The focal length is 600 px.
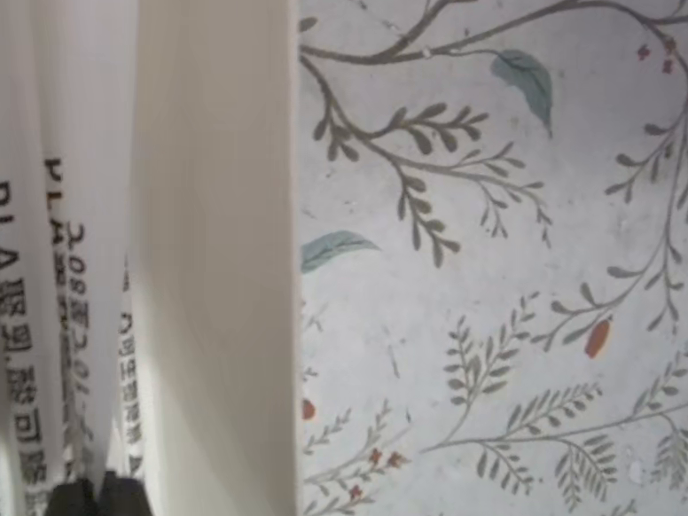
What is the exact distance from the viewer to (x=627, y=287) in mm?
196

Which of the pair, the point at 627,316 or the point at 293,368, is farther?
the point at 627,316

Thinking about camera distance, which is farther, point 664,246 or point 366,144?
point 664,246

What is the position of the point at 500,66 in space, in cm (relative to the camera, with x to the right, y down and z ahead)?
(3.2, -4.0, 14.8)

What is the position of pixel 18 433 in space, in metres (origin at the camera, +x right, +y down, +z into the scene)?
(-0.054, 0.029, 0.095)

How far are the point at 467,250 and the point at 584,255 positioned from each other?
3.8cm

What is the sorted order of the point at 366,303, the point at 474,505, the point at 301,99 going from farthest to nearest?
the point at 474,505, the point at 366,303, the point at 301,99

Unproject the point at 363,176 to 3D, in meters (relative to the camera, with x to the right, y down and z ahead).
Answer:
(0.004, -0.016, 0.135)

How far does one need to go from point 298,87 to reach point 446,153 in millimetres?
41

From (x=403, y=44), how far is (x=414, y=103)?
1.2cm

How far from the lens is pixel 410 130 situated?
139 millimetres

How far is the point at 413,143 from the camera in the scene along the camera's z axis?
14.0 cm

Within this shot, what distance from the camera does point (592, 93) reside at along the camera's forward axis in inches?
6.59

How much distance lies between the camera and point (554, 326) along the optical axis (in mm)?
184

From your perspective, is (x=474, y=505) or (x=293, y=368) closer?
(x=293, y=368)

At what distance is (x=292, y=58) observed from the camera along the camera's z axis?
0.115 m

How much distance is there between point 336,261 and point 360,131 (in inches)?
1.04

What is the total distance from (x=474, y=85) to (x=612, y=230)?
6.0cm

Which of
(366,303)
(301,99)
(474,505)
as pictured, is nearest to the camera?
(301,99)

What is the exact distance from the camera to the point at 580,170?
17.3 cm

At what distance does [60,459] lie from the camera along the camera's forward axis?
0.325 feet

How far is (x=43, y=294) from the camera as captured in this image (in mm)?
93
